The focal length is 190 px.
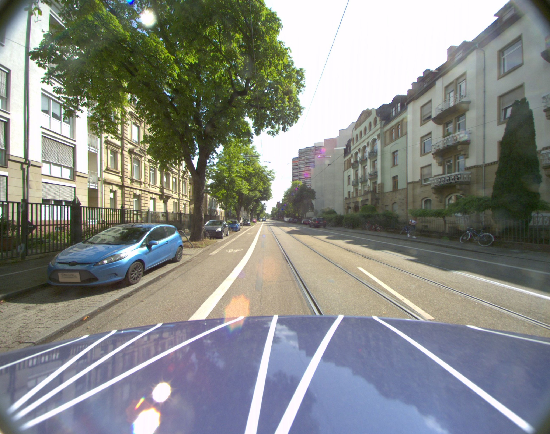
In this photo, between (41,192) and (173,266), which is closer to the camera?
(173,266)

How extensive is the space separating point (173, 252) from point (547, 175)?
20.6 metres

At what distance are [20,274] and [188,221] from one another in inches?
603

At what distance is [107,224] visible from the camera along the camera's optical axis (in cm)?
1009

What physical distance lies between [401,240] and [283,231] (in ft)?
39.1

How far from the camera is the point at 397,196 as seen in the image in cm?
2617

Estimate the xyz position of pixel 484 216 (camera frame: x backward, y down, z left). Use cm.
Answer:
(-1320, -17, -1425)

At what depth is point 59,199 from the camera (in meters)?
13.3

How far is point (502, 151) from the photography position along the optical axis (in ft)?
33.5

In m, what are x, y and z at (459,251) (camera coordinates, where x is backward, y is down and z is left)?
(-9.90, 1.67, -9.42)

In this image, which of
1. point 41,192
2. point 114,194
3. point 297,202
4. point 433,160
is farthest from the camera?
point 297,202

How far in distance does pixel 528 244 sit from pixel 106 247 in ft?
54.6

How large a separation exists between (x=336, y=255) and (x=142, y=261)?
708 cm

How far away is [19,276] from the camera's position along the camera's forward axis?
5299 millimetres

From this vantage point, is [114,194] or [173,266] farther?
[114,194]

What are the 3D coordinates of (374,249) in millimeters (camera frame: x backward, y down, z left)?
(-10307, 1596, -5246)

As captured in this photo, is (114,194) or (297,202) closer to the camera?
(114,194)

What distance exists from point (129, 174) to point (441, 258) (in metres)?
25.8

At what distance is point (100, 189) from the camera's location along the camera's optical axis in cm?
1652

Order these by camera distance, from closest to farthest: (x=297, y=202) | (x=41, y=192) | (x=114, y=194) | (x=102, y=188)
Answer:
(x=41, y=192), (x=102, y=188), (x=114, y=194), (x=297, y=202)

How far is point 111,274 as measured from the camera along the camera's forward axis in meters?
4.25

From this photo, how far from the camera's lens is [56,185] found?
12997mm

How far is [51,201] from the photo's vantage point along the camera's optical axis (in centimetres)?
1281
